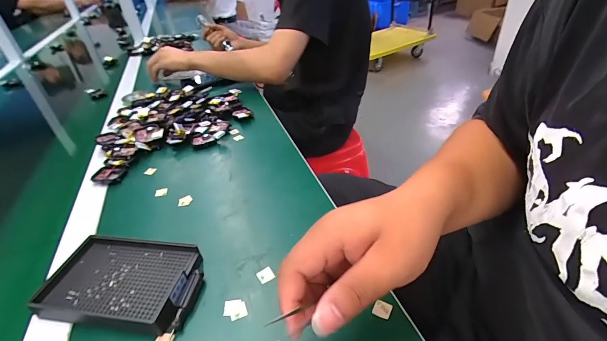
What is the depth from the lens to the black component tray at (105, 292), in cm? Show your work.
Edge pixels: (46, 281), (195, 304)
True size across the view ~ 15.6 cm
Size in pixels = sqrt((195 - 46)**2 + (304 - 281)**2) = 151 px
Focal length ~ 320 px
Distance = focal length * true size / size in pixels = 320 * 15.6 / 151 = 33.1 cm
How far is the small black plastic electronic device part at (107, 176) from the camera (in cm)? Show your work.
Edge pixels: (91, 176), (124, 176)
True size across the view ~ 5.2 cm
Size in pixels = 124 - 91 = 33 px
Distance = focal length * true size / size in pixels = 320 * 5.2 / 33 = 50.4 cm
